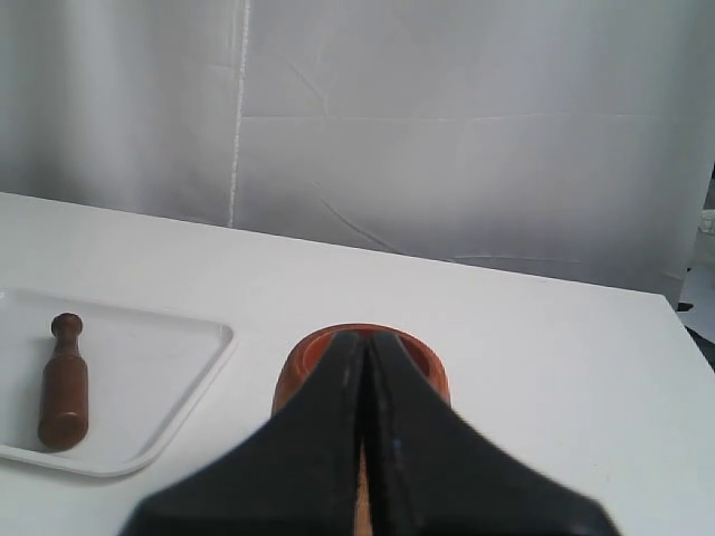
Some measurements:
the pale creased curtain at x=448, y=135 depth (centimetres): 76.1
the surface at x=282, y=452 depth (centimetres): 6.9
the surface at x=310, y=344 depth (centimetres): 32.8
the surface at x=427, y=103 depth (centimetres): 75.2
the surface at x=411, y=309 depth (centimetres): 60.0
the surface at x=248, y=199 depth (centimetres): 85.5
